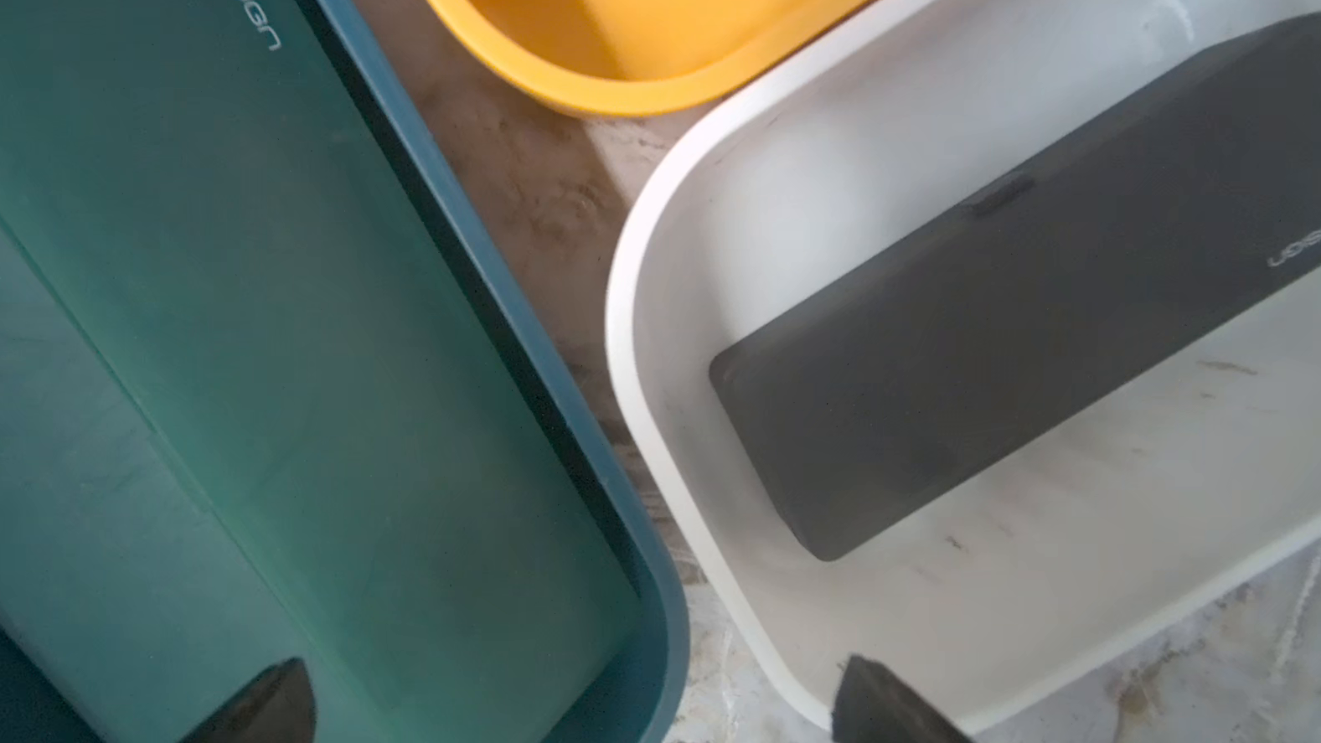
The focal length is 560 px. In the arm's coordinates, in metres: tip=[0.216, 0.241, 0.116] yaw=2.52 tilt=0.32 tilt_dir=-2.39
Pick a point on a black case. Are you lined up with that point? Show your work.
Black case: pixel (1205, 193)
Where the gripper would land: (568, 550)
Error right in the image: about 0.188 m
Error up in the image: about 0.089 m
Image right, in the arm's axes = (cos(yaw), sin(yaw)) = (cos(2.52), sin(2.52)) = (-0.813, 0.582)
Image up, in the arm's axes = (-sin(yaw), cos(yaw)) = (-0.582, -0.813)
Move = error right * image right + error up * image up = 0.188 * (-0.813, 0.582) + 0.089 * (-0.582, -0.813) = (-0.205, 0.037) m
New position = tip + move = (0.216, 0.241) + (-0.205, 0.037) = (0.011, 0.278) m
Length of the move = sqrt((-0.205)^2 + 0.037^2) = 0.208 m
Lined up (within 0.02 m)? 0.208 >= 0.02, so no
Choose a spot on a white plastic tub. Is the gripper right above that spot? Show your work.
White plastic tub: pixel (1234, 451)
Where the gripper would land: (568, 550)
Error right in the image: about 0.200 m
Error up in the image: about 0.018 m
Image right, in the arm's axes = (cos(yaw), sin(yaw)) = (cos(2.52), sin(2.52)) = (-0.813, 0.582)
Image up, in the arm's axes = (-sin(yaw), cos(yaw)) = (-0.582, -0.813)
Move = error right * image right + error up * image up = 0.200 * (-0.813, 0.582) + 0.018 * (-0.582, -0.813) = (-0.173, 0.102) m
New position = tip + move = (0.216, 0.241) + (-0.173, 0.102) = (0.043, 0.343) m
Length of the move = sqrt((-0.173)^2 + 0.102^2) = 0.201 m
Lined up (within 0.02 m)? 0.201 >= 0.02, so no
